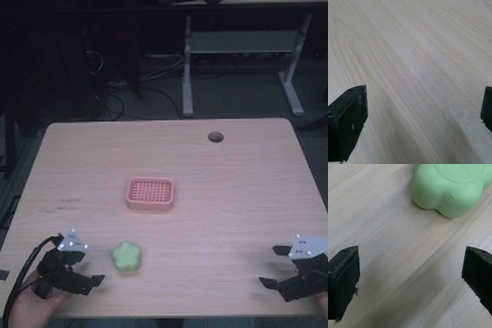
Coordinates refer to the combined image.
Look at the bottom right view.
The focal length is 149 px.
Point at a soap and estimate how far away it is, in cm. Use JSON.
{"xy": [453, 186], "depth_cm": 10.2}
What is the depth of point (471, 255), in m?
0.088
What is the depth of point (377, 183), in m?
0.139
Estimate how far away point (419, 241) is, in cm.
12.9
